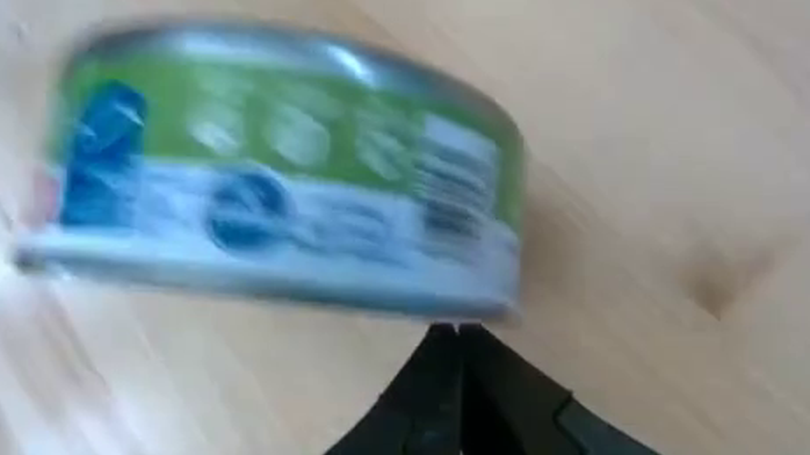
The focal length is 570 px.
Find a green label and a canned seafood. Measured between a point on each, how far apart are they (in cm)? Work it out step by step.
Green label: pixel (324, 129), depth ≈ 7.6 cm
Canned seafood: pixel (280, 166), depth ≈ 7.4 cm
Gap in the image plane ≈ 0.8 cm
Depth gap = 7.6 - 7.4 = 0.2 cm
Straight-line distance = √(gap in the image plane² + depth gap²) = √(0.8² + 0.2²) = 0.8 cm
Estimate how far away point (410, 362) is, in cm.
8.4
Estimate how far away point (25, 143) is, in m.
0.22
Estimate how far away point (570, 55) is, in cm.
13.5
